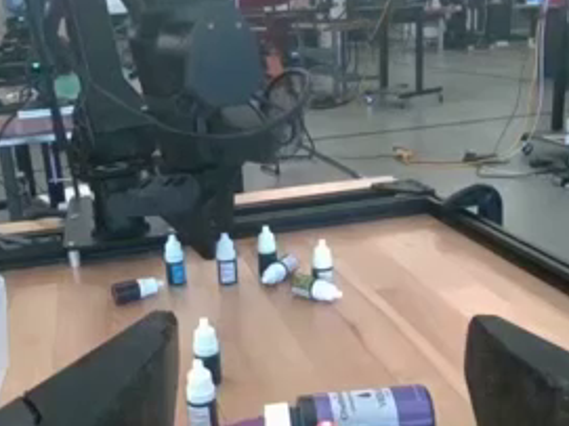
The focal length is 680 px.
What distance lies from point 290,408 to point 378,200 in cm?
47.8

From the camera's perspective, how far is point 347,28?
16.051 ft

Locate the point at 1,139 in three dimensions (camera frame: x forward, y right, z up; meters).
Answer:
(1.843, -0.783, 0.203)

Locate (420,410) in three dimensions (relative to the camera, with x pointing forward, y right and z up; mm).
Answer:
(381, 77, -111)

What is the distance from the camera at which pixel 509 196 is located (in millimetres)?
3795

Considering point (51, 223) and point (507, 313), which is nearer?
point (507, 313)

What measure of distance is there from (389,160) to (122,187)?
3509 mm

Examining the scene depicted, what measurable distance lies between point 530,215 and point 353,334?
3.16 metres

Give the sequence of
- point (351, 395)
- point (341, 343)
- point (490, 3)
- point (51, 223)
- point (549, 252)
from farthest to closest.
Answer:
point (490, 3)
point (51, 223)
point (549, 252)
point (341, 343)
point (351, 395)

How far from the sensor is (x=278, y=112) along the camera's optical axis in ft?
1.96

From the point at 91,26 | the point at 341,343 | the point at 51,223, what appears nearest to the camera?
the point at 341,343

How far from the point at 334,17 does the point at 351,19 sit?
0.397 feet

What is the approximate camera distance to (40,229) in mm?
804

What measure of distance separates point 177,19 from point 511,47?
16.147 ft

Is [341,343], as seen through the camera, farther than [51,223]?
No

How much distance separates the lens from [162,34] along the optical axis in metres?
0.52

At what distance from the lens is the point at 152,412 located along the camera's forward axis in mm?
91

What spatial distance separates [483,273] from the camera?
63.7 centimetres

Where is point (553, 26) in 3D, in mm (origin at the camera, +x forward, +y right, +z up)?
(4225, 1637, 1137)

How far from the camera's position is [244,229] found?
779 mm

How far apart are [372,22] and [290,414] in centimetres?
479.5

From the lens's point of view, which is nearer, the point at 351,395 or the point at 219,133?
the point at 351,395

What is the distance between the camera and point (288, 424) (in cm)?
37.9
